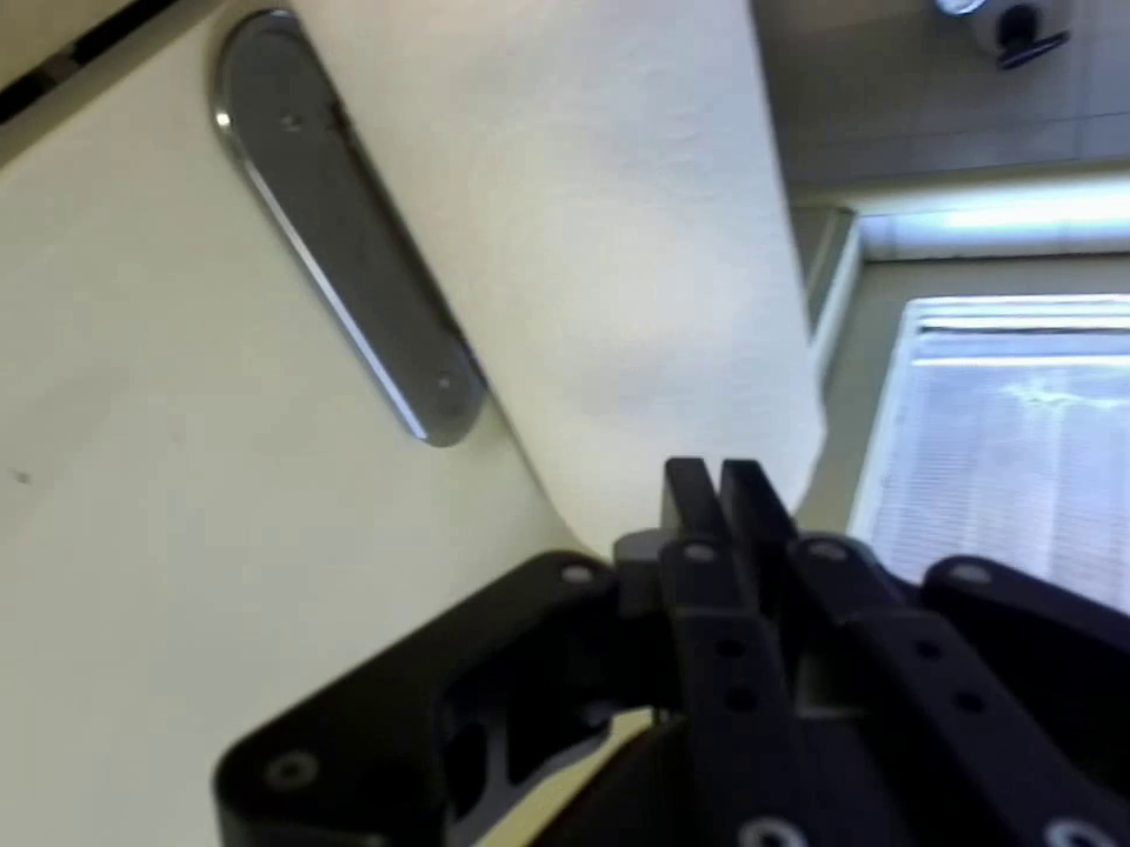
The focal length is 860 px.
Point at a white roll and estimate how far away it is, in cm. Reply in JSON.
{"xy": [562, 115], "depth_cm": 22.8}
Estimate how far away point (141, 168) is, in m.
0.25
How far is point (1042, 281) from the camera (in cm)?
58.0
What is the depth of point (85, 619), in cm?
24.3
